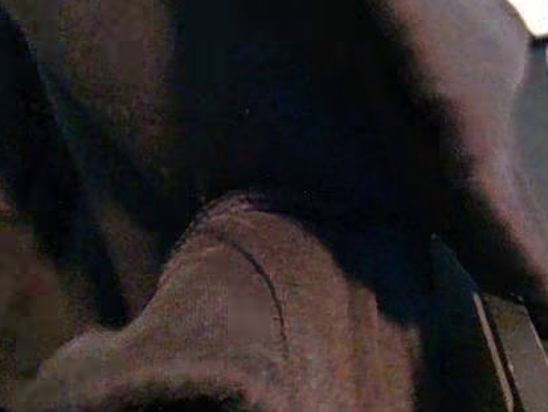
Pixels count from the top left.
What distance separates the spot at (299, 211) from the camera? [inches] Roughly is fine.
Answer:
4
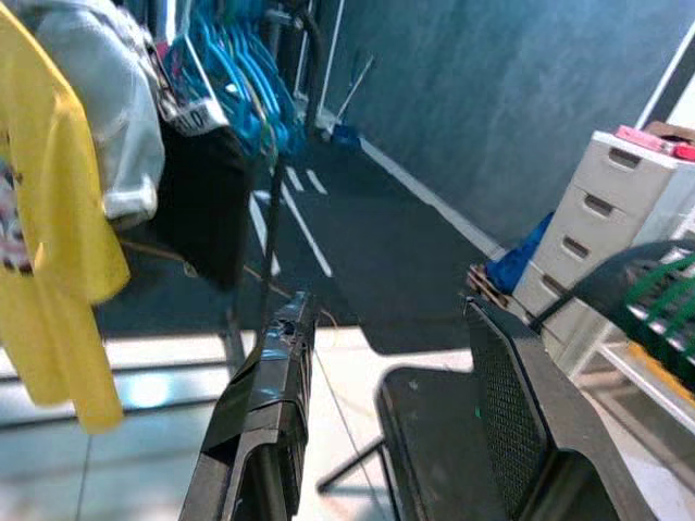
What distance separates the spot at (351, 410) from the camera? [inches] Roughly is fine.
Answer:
44
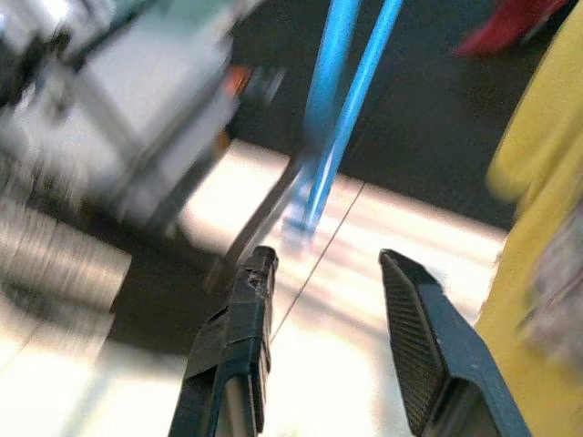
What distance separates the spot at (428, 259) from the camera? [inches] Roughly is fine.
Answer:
32
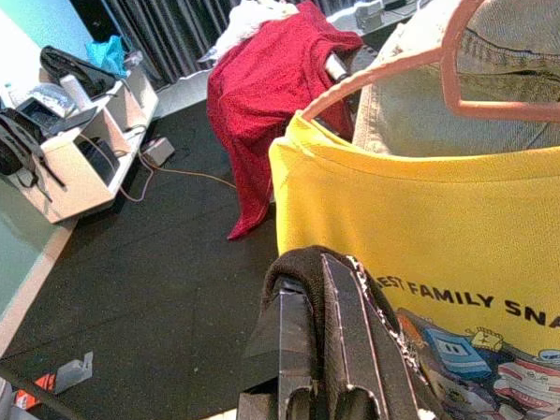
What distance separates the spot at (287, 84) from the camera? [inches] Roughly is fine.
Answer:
47
